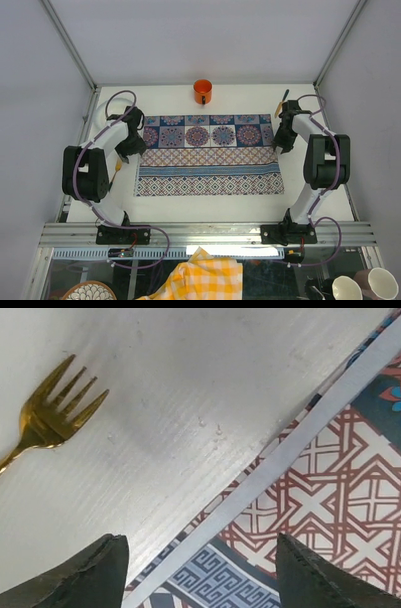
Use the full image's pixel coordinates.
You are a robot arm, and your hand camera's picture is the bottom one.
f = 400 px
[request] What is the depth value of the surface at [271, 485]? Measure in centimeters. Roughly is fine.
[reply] 18 centimeters.
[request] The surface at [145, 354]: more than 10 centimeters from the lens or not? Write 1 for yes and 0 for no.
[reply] 1
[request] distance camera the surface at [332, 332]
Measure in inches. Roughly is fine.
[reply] Somewhere near 6 inches.
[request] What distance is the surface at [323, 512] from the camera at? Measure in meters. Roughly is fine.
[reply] 0.18 meters, roughly.
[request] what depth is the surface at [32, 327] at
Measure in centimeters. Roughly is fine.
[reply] 16 centimeters, roughly.
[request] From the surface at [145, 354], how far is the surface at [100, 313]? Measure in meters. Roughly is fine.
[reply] I get 0.02 meters.
